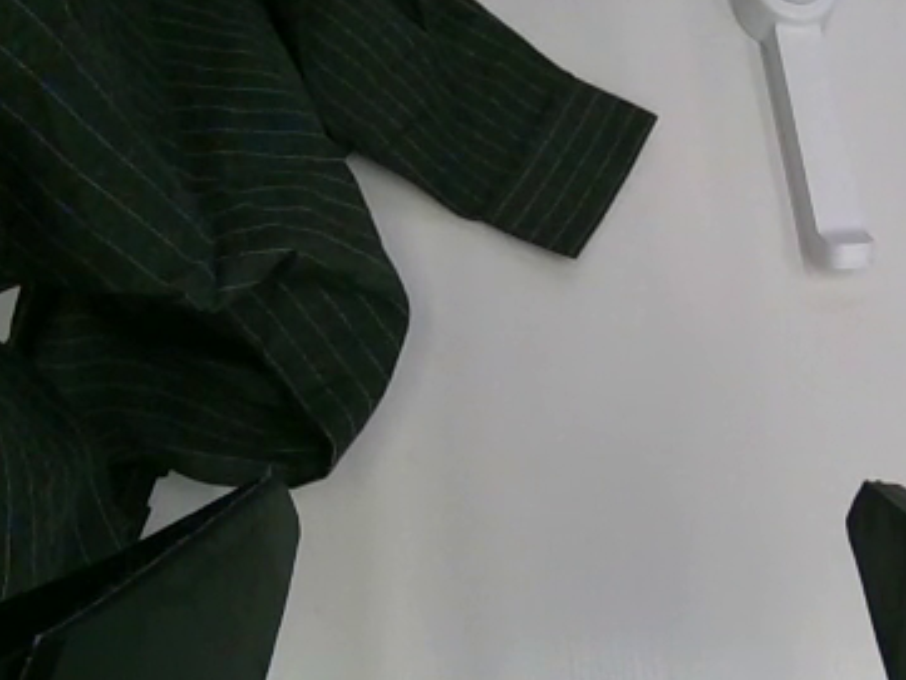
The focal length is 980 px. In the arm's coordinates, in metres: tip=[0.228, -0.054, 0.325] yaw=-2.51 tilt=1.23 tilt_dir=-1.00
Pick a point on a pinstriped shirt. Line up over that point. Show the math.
Pinstriped shirt: pixel (86, 79)
Going straight down, the gripper lands at: (453, 666)
Error right in the picture ≈ -0.124 m
Error up in the picture ≈ 0.140 m
Picture right, in the arm's axes = (cos(yaw), sin(yaw)) = (cos(-2.51), sin(-2.51)) = (-0.807, -0.590)
Picture up, in the arm's axes = (-sin(yaw), cos(yaw)) = (0.590, -0.807)
Move = error right × picture right + error up × picture up = -0.124 × (-0.807, -0.590) + 0.140 × (0.590, -0.807) = (0.183, -0.040) m
Target = tip + move = (0.228, -0.054) + (0.183, -0.040) = (0.411, -0.094) m
Length of the move = √(0.183² + (-0.040)²) = 0.187 m
Already lined up (within 0.02 m)? 0.187 ≥ 0.02, so no
